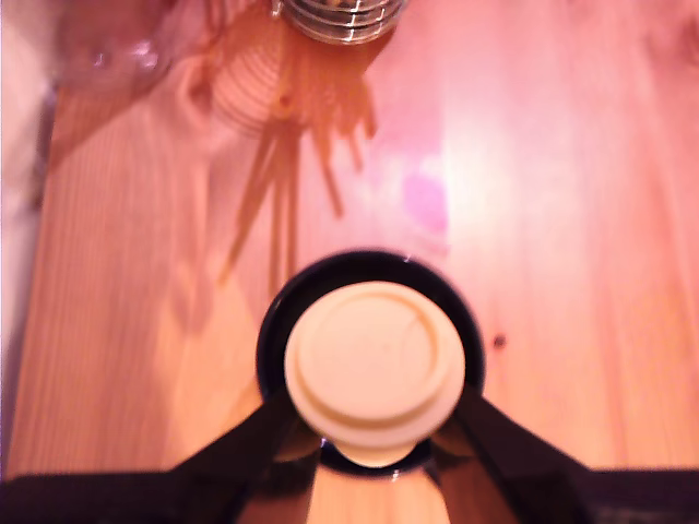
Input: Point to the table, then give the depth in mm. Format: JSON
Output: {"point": [513, 164], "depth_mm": 298}
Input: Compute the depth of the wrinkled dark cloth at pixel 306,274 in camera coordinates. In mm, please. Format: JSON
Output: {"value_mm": null}
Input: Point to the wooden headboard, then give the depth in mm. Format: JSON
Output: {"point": null, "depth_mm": null}
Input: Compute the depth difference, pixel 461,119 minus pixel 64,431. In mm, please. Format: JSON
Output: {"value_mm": 54}
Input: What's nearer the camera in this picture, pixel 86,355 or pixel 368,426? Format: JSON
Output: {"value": "pixel 368,426"}
